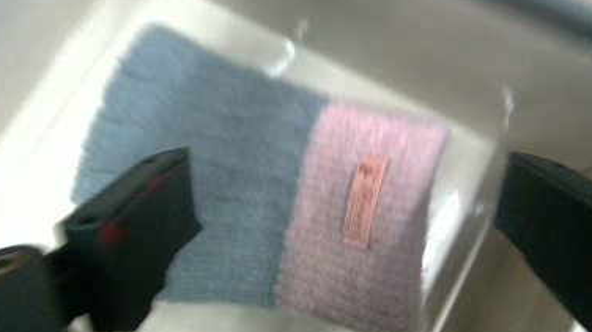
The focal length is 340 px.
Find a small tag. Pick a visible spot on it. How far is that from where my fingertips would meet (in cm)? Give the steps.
Where the fingertips would meet: pixel (342, 177), depth ≈ 11.4 cm
Small tag: pixel (370, 173), depth ≈ 12.5 cm
Ahead = object depth − fingertip depth = 12.5 − 11.4 = 1.1 cm
Right of the fingertips ≈ 1.1 cm
Down from the fingertips ≈ 0.0 cm
Total distance = √(ahead² + right² + down²) = √(1.1² + 1.1² + 0.0²) = 1.6 cm
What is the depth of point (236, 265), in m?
0.14
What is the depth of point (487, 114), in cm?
14.7
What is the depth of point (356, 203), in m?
0.13
